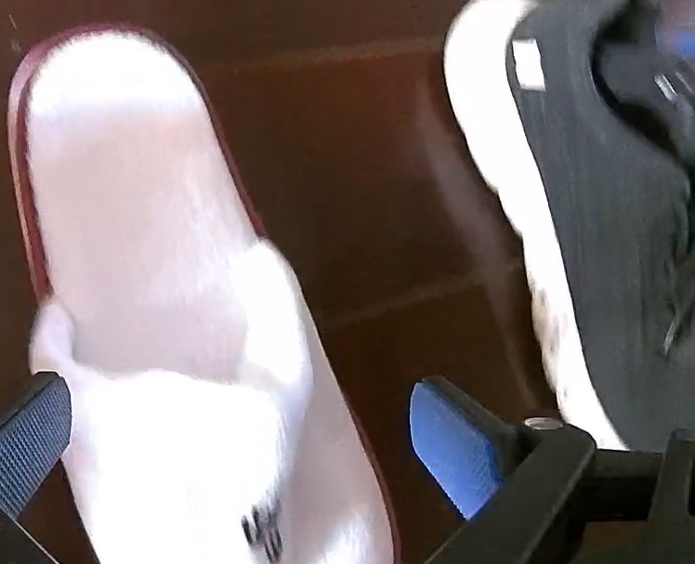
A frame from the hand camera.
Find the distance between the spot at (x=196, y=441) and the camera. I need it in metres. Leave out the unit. 0.221
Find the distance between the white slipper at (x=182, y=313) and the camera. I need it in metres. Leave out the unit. 0.256
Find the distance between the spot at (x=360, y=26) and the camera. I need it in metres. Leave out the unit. 0.322
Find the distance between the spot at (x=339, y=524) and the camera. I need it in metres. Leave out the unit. 0.246
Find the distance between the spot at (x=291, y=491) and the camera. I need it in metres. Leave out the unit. 0.239
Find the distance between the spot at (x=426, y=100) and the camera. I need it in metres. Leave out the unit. 0.330
